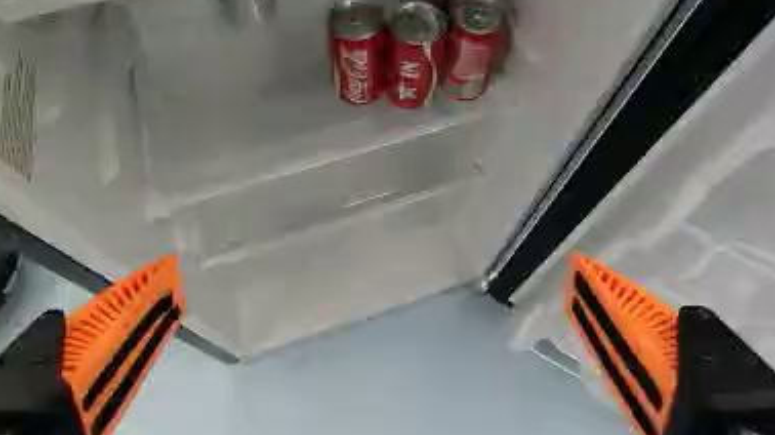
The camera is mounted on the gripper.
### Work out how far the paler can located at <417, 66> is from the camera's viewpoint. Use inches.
About 17.8 inches.

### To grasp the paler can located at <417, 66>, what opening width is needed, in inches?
About 1.8 inches.

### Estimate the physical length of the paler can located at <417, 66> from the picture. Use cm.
About 9.8 centimeters.

